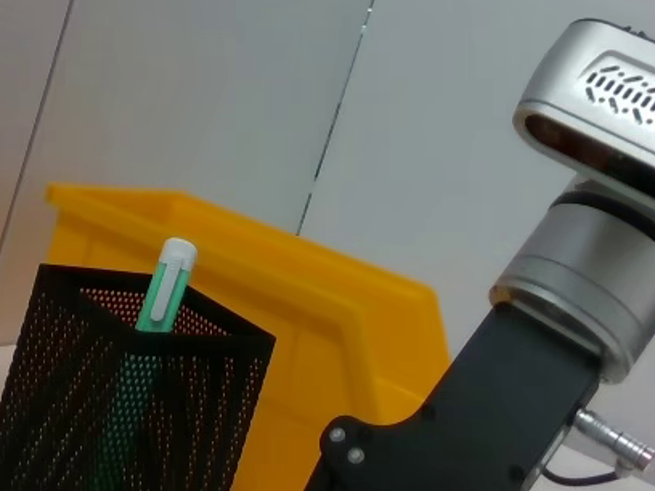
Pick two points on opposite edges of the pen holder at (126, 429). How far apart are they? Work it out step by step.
Physical size ≈ 9.7 cm
Edges: (8, 378), (242, 445)
Size in the image = √((242 - 8)² + (445 - 378)²) = 243 px
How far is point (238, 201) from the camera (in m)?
0.827
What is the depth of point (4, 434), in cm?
39.0
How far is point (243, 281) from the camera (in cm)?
47.0
